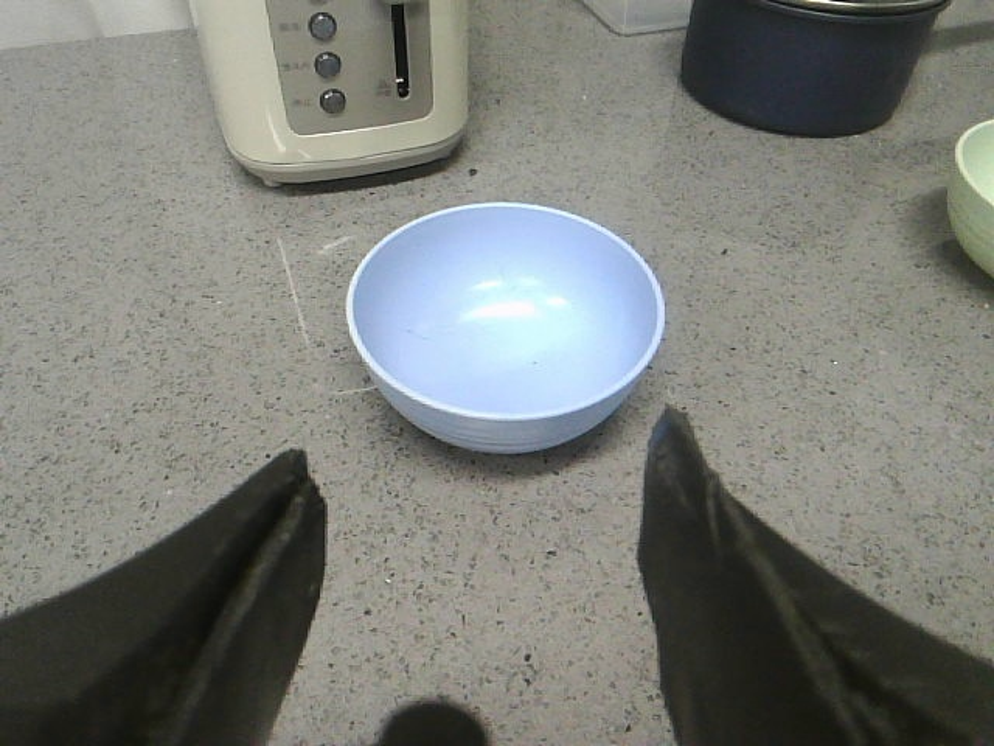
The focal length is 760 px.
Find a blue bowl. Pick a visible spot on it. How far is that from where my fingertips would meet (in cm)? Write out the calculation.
Where the fingertips would meet: pixel (494, 559), depth ≈ 11.6 cm
Blue bowl: pixel (505, 319), depth ≈ 37.6 cm
Ahead = object depth - fingertip depth = 37.6 - 11.6 = 26.0 cm
Right of the fingertips ≈ 0.4 cm
Down from the fingertips ≈ -4.4 cm
Distance = √(ahead² + right² + down²) = √(26.0² + 0.4² + (-4.4)²) = 26.4 cm
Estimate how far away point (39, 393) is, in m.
0.35
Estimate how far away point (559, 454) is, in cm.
33.4
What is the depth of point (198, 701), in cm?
6.9
